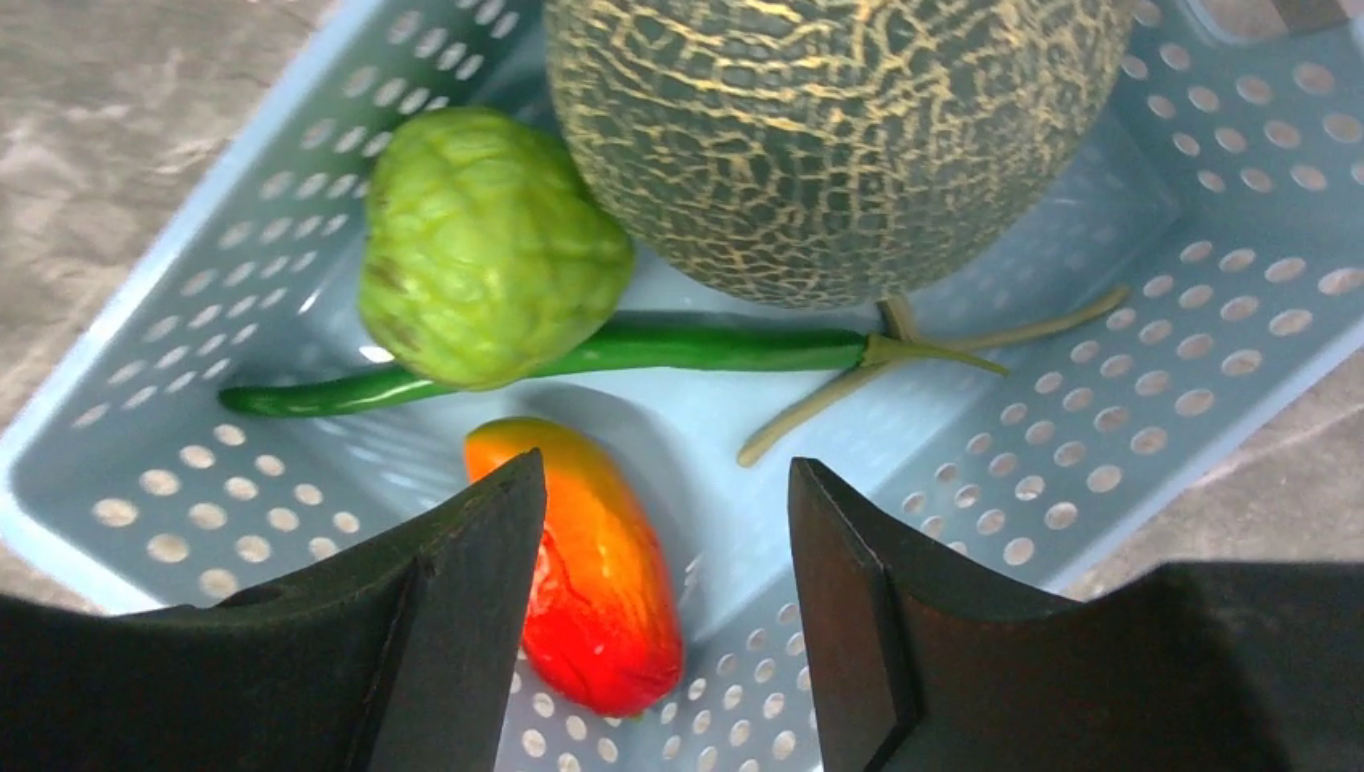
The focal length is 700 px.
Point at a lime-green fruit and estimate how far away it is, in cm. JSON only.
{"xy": [499, 256], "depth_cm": 15.8}
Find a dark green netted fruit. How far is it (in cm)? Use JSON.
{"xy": [821, 140], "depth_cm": 11.2}
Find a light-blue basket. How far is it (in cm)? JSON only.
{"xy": [172, 502], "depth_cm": 18.4}
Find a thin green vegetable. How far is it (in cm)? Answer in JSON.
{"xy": [632, 344], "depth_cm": 22.2}
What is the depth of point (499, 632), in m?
0.114
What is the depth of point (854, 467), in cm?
25.4
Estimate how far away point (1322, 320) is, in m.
0.170
